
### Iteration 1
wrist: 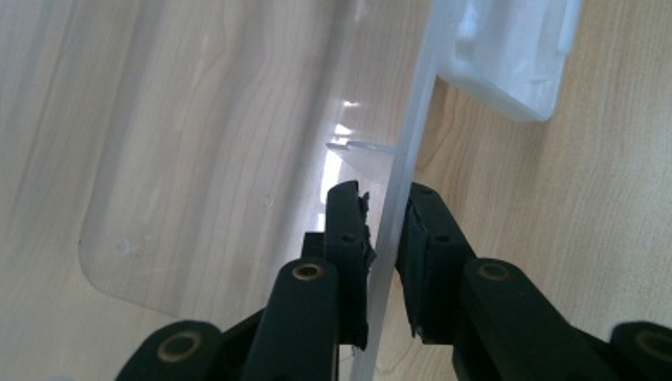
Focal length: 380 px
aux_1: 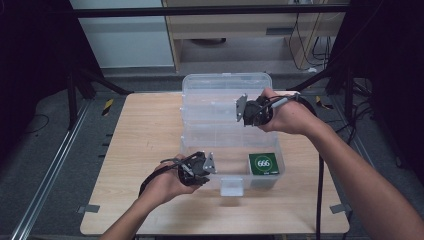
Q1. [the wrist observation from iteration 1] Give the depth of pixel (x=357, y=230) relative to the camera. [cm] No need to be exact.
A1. approx. 8 cm


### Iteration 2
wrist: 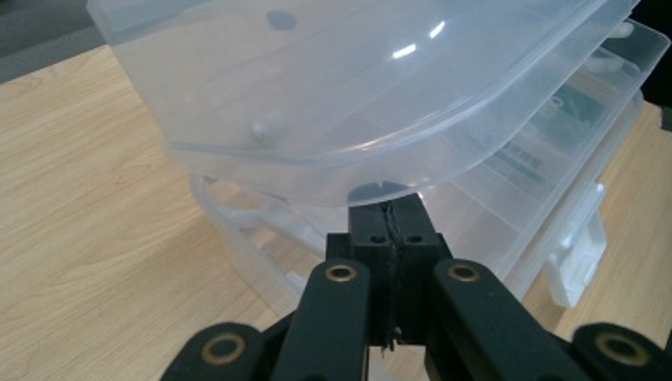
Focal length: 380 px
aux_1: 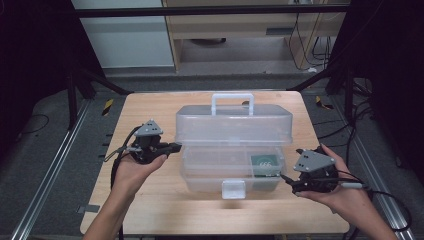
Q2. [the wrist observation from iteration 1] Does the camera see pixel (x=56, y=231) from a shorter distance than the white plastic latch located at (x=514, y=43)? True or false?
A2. false

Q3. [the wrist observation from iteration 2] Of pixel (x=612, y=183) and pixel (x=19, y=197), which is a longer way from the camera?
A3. pixel (x=612, y=183)

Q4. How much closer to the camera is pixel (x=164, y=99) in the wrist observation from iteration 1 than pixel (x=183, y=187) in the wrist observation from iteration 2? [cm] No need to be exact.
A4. 11 cm

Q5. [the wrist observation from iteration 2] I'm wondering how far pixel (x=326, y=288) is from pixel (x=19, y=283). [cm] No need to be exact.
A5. approx. 31 cm

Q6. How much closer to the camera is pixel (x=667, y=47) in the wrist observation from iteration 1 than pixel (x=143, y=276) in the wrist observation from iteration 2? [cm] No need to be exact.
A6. 11 cm

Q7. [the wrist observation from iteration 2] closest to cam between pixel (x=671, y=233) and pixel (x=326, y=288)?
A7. pixel (x=326, y=288)

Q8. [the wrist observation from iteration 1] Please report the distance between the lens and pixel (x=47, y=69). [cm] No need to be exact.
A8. approx. 24 cm

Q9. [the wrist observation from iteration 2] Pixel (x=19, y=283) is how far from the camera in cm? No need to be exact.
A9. approx. 27 cm

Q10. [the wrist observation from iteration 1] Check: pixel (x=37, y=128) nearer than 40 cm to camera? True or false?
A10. true

